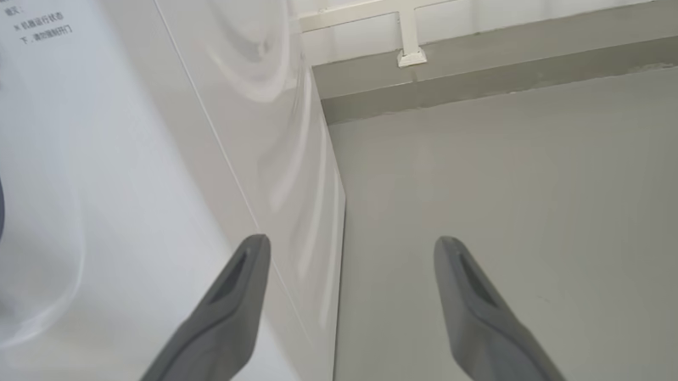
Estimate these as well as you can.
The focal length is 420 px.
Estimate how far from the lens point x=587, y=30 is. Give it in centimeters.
The estimated depth of point x=587, y=30 from the camera is 105.8 centimeters.
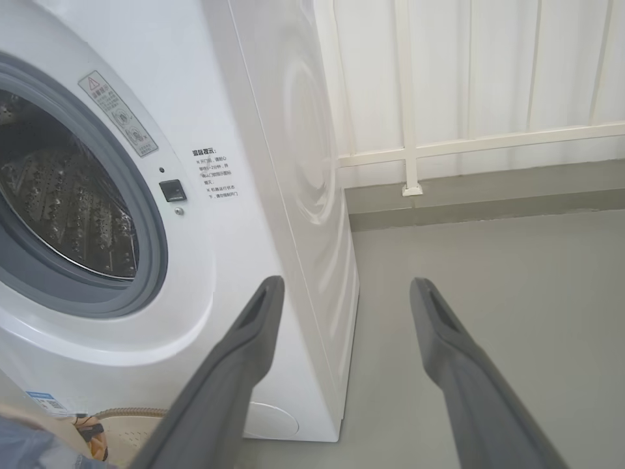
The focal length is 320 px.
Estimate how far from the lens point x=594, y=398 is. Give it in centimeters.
The estimated depth of point x=594, y=398 from the camera is 48.0 centimeters.
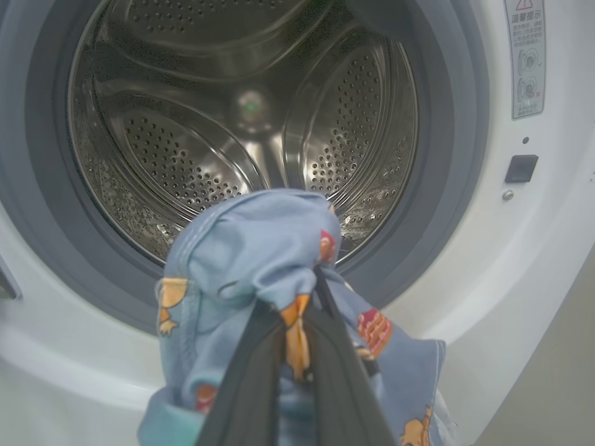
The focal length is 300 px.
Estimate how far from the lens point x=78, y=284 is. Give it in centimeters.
The estimated depth of point x=78, y=284 from the camera is 23.3 centimeters.
